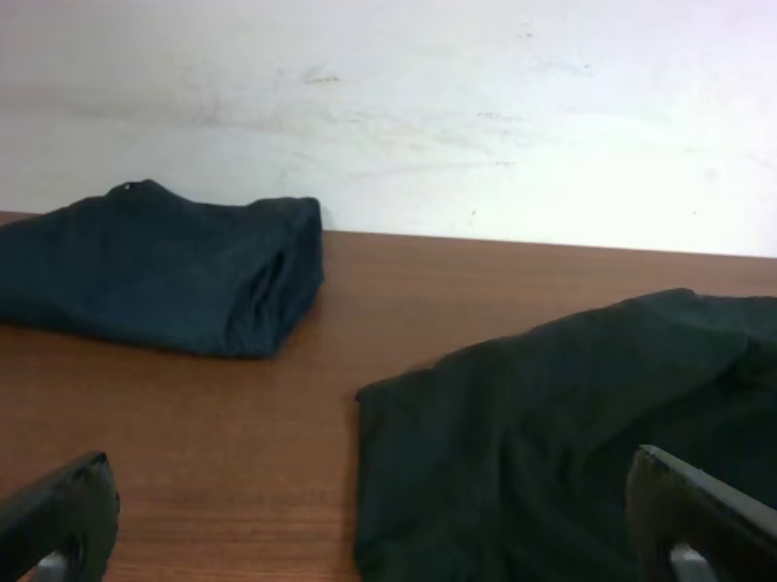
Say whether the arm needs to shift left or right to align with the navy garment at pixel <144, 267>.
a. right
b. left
b
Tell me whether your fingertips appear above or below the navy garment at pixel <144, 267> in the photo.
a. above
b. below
b
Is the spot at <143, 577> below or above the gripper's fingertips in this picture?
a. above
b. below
b
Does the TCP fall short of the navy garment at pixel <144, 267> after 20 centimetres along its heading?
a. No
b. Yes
b
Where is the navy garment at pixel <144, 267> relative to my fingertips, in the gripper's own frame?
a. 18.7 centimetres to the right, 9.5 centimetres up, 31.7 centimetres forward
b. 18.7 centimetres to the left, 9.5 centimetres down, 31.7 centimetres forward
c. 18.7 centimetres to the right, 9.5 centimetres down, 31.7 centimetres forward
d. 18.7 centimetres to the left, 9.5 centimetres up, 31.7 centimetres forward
b
